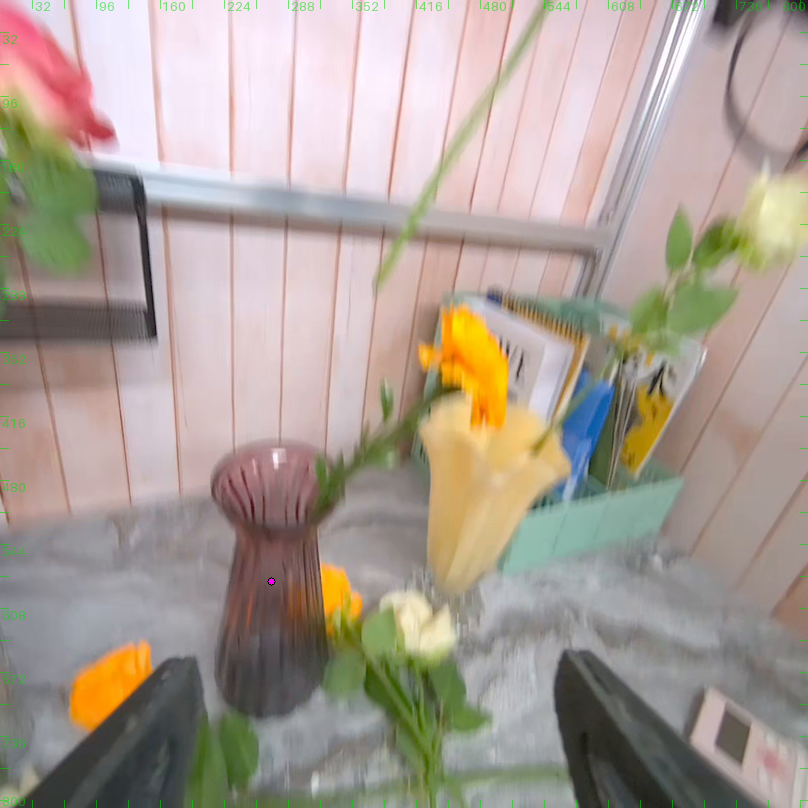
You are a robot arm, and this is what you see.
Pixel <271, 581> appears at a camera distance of 33.8 cm.
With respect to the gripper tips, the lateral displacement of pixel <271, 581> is 8.0 cm left.
